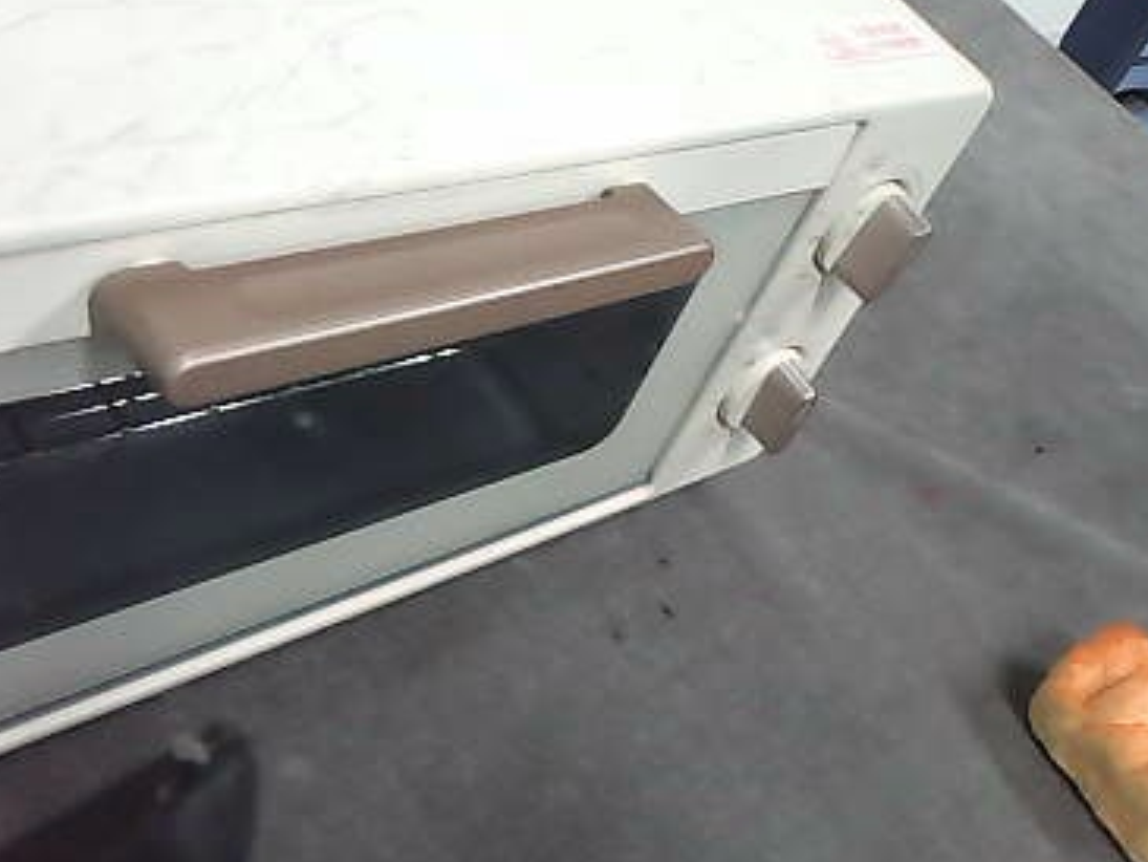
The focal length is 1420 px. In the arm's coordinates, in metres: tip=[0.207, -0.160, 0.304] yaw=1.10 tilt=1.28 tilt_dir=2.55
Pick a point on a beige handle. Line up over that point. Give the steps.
Beige handle: at (231, 331)
Where the gripper would land: below the image
Gap right in the image ≈ -0.070 m
Gap up in the image ≈ 0.128 m
Image right, in the arm's axes = (cos(yaw), sin(yaw)) = (cos(1.10), sin(1.10)) = (0.454, 0.891)
Image up, in the arm's axes = (-sin(yaw), cos(yaw)) = (-0.891, 0.454)
Move = gap right * image right + gap up * image up = -0.070 * (0.454, 0.891) + 0.128 * (-0.891, 0.454) = (-0.146, -0.004) m
New position = tip + move = (0.207, -0.160) + (-0.146, -0.004) = (0.061, -0.164) m
Length of the move = sqrt((-0.146)^2 + (-0.004)^2) = 0.146 m
Lined up before the move (within 0.02 m)? 0.146 >= 0.02, so no
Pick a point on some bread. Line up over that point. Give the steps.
Bread: at (1118, 718)
Where the gripper would land: below the image
Gap right in the image ≈ 0.234 m
Gap up in the image ≈ 0.258 m
Image right, in the arm's axes = (cos(yaw), sin(yaw)) = (cos(1.10), sin(1.10)) = (0.454, 0.891)
Image up, in the arm's axes = (-sin(yaw), cos(yaw)) = (-0.891, 0.454)
Move = gap right * image right + gap up * image up = 0.234 * (0.454, 0.891) + 0.258 * (-0.891, 0.454) = (-0.124, 0.326) m
New position = tip + move = (0.207, -0.160) + (-0.124, 0.326) = (0.083, 0.166) m
Length of the move = sqrt((-0.124)^2 + 0.326^2) = 0.349 m
Lined up before the move (within 0.02 m)? 0.349 >= 0.02, so no
